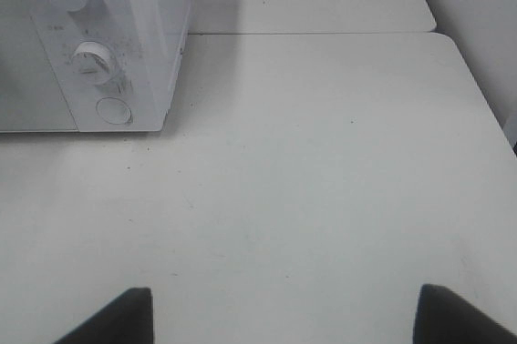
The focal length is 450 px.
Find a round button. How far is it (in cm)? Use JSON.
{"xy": [113, 109], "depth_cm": 49.0}
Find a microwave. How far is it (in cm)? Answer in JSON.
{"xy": [82, 65], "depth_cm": 43.0}
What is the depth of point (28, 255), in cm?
42.1
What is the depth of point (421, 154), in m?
0.514
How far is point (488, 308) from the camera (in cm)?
38.4
